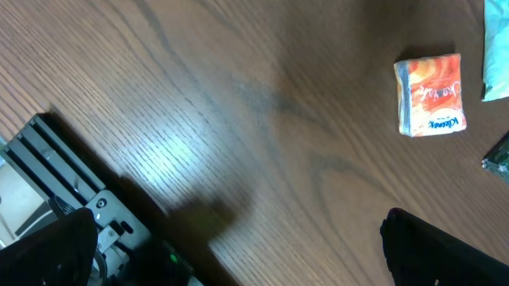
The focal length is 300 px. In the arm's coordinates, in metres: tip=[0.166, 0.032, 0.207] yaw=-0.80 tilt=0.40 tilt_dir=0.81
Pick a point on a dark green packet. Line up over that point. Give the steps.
Dark green packet: at (505, 158)
Going straight down, the gripper lands at: (238, 142)
Error right in the picture ≈ 0.260 m
Error up in the picture ≈ -0.008 m
Picture right, in the arm's axes = (cos(yaw), sin(yaw)) = (cos(-0.80), sin(-0.80)) = (0.697, -0.717)
Picture up, in the arm's axes = (-sin(yaw), cos(yaw)) = (0.717, 0.697)
Move = error right * picture right + error up * picture up = 0.260 * (0.697, -0.717) + (-0.008) * (0.717, 0.697) = (0.175, -0.192) m
Goal = tip + move = (0.166, 0.032) + (0.175, -0.192) = (0.341, -0.160) m
Distance to move = sqrt(0.175^2 + (-0.192)^2) = 0.260 m
Lined up before moving (within 0.02 m)? 0.260 >= 0.02, so no
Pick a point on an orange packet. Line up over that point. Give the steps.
Orange packet: at (428, 75)
Going straight down, the gripper lands at: (238, 142)
Error right in the picture ≈ 0.173 m
Error up in the picture ≈ 0.069 m
Picture right, in the arm's axes = (cos(yaw), sin(yaw)) = (cos(-0.80), sin(-0.80)) = (0.697, -0.717)
Picture up, in the arm's axes = (-sin(yaw), cos(yaw)) = (0.717, 0.697)
Move = error right * picture right + error up * picture up = 0.173 * (0.697, -0.717) + 0.069 * (0.717, 0.697) = (0.170, -0.076) m
Goal = tip + move = (0.166, 0.032) + (0.170, -0.076) = (0.336, -0.044) m
Distance to move = sqrt(0.170^2 + (-0.076)^2) = 0.186 m
Lined up before moving (within 0.02 m)? 0.186 >= 0.02, so no
